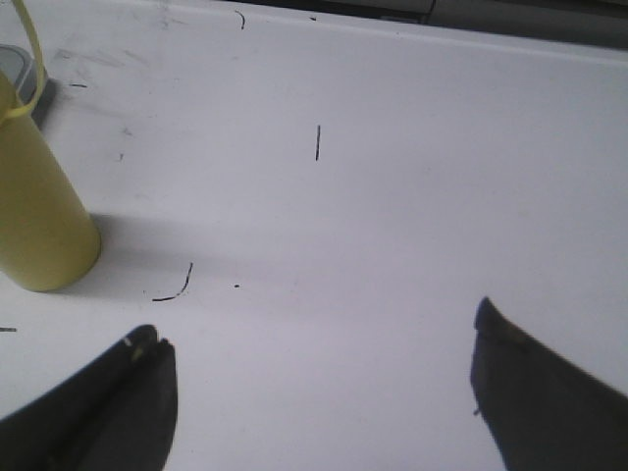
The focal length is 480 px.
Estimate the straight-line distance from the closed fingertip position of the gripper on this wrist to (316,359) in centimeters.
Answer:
21.6

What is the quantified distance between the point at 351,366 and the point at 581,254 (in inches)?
8.35

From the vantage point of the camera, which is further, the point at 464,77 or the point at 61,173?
the point at 464,77

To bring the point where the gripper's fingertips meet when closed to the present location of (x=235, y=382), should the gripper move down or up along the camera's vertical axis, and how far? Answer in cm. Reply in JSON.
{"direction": "down", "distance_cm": 7.0}

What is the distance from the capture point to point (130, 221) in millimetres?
362

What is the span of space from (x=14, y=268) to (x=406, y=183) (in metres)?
0.290

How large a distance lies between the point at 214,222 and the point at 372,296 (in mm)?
131

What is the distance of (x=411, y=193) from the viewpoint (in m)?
0.402

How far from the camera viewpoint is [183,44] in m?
0.459

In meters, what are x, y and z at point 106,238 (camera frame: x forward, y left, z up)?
(0.353, 0.149, -0.011)

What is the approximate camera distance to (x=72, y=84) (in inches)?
16.54

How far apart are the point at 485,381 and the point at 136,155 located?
13.65 inches

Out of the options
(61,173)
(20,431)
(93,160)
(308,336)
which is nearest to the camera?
(20,431)

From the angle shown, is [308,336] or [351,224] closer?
[308,336]

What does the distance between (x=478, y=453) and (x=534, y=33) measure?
42.7cm

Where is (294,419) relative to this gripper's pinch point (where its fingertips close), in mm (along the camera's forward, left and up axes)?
(188, 13, -91)

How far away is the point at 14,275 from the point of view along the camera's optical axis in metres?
0.311

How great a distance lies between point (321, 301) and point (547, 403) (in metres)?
0.266

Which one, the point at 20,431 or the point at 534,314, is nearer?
the point at 20,431

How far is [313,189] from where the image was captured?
1.289 ft

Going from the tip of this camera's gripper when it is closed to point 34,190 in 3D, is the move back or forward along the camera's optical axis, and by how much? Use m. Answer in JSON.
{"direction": "forward", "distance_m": 0.138}

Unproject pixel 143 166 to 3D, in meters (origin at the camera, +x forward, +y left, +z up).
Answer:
(0.387, 0.133, 0.046)

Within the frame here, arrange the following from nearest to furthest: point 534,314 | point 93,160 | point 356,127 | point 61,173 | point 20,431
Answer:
point 20,431, point 61,173, point 534,314, point 93,160, point 356,127

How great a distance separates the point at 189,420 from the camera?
0.298m

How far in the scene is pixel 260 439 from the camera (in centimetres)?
29.7

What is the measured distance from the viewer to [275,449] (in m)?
0.295

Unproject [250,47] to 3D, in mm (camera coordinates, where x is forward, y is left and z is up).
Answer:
(467, 58, 170)
